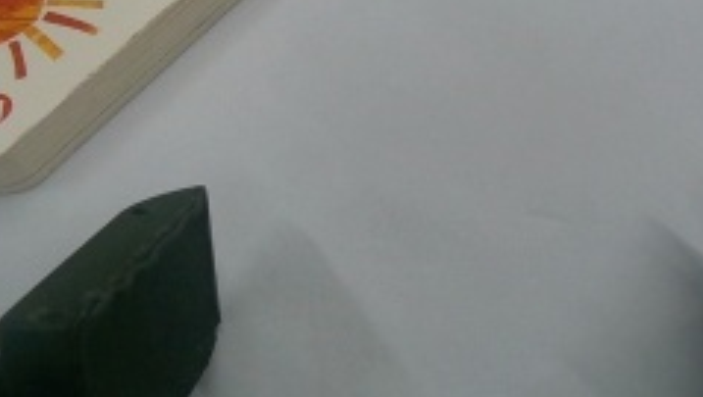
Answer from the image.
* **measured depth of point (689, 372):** 9 centimetres.
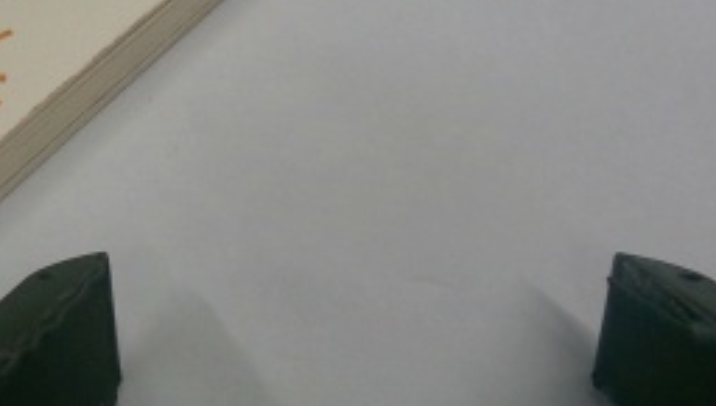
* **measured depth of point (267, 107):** 13 centimetres.
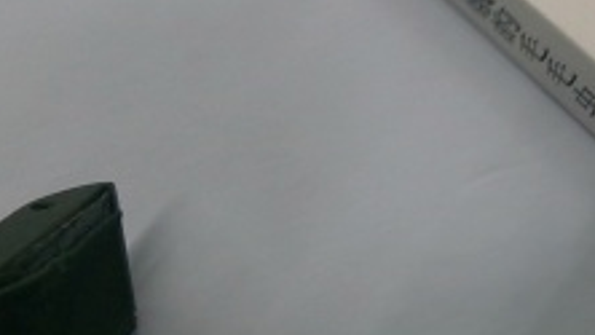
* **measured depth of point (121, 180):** 12 centimetres.
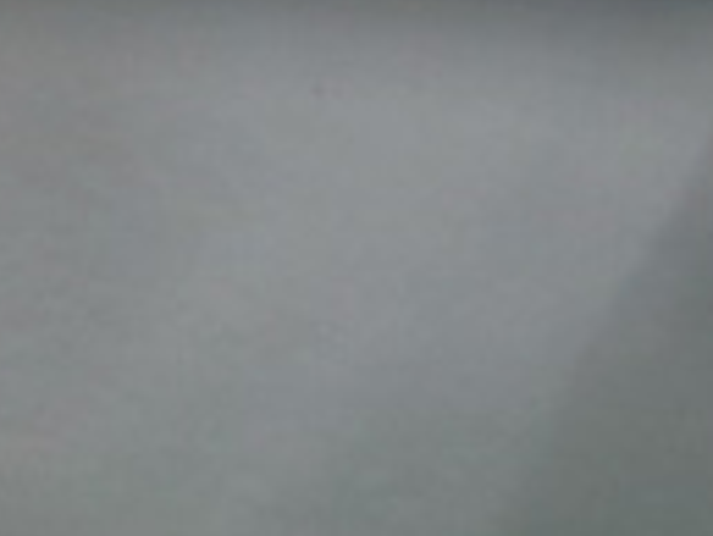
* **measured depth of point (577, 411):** 10 centimetres.
